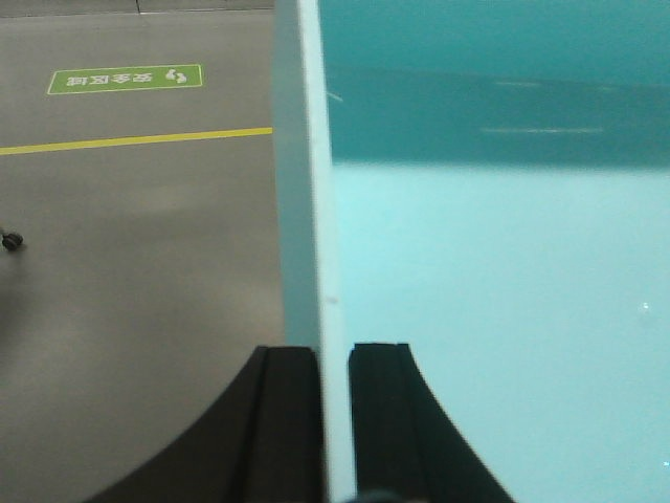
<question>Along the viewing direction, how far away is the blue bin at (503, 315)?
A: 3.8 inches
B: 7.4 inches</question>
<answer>B: 7.4 inches</answer>
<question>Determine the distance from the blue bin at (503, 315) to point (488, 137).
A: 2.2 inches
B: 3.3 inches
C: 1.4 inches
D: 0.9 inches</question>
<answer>B: 3.3 inches</answer>
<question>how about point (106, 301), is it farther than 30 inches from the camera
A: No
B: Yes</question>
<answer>B: Yes</answer>
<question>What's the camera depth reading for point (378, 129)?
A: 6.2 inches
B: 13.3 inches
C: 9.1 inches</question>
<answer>C: 9.1 inches</answer>
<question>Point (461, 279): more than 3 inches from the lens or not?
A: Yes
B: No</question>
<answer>A: Yes</answer>
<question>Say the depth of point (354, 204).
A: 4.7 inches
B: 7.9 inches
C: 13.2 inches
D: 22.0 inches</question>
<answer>B: 7.9 inches</answer>
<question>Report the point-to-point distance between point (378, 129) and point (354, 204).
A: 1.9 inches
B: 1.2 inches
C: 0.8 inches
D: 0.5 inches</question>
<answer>A: 1.9 inches</answer>
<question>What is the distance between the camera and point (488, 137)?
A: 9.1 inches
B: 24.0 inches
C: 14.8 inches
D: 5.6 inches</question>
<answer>A: 9.1 inches</answer>
